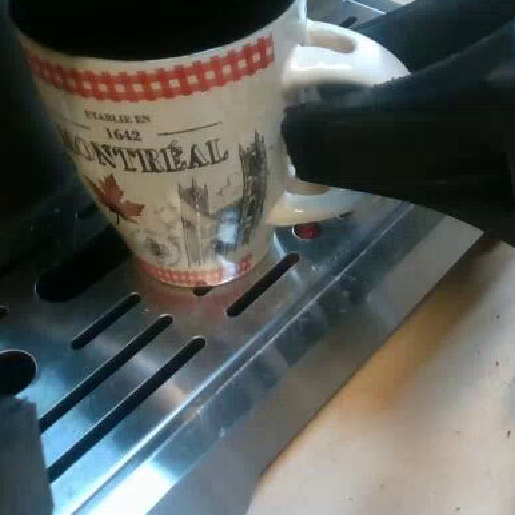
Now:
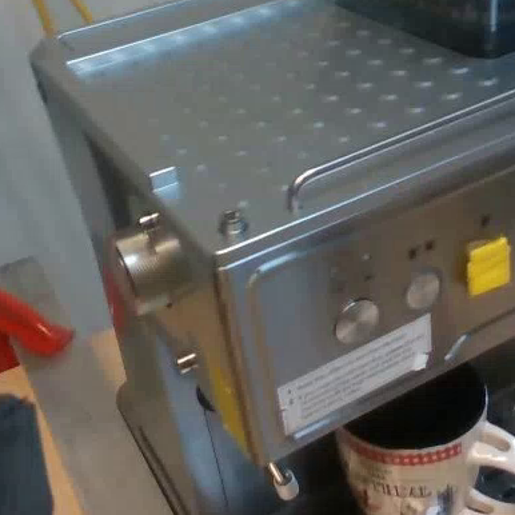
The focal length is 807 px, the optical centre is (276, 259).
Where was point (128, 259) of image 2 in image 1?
out of view
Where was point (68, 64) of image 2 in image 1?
out of view
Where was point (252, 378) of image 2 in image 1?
out of view
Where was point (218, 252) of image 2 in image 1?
out of view
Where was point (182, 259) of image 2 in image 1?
out of view
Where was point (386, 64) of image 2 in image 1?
out of view
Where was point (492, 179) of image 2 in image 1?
out of view
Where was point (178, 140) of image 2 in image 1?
out of view
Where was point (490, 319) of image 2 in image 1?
out of view
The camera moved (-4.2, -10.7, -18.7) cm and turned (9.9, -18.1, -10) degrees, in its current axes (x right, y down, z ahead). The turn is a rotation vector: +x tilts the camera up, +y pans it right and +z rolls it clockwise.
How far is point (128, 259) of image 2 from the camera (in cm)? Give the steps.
In image 1: out of view, so can't triangulate
Estimated depth ≈ 29.7 cm
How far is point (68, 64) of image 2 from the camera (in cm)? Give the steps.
In image 1: out of view, so can't triangulate
Estimated depth ≈ 37.2 cm
